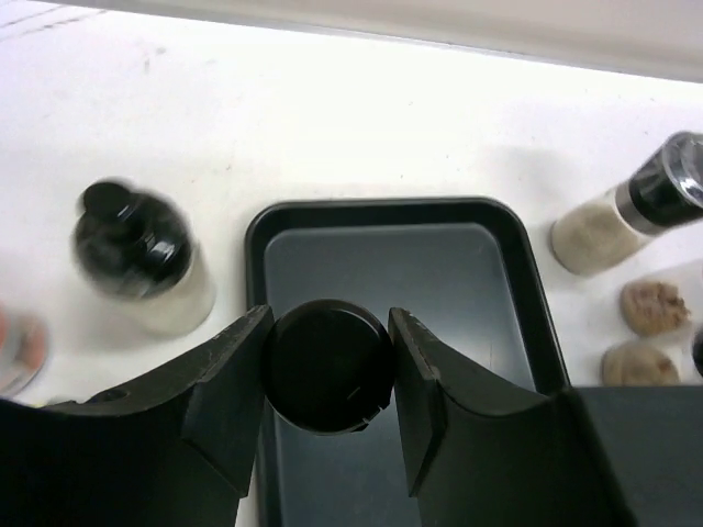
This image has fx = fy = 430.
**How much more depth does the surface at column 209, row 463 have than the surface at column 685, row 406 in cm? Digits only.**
5.5

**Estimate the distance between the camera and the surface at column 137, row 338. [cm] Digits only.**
30.8

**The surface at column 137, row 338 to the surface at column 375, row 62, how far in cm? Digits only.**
34.9

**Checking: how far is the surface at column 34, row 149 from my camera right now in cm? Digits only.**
34.6

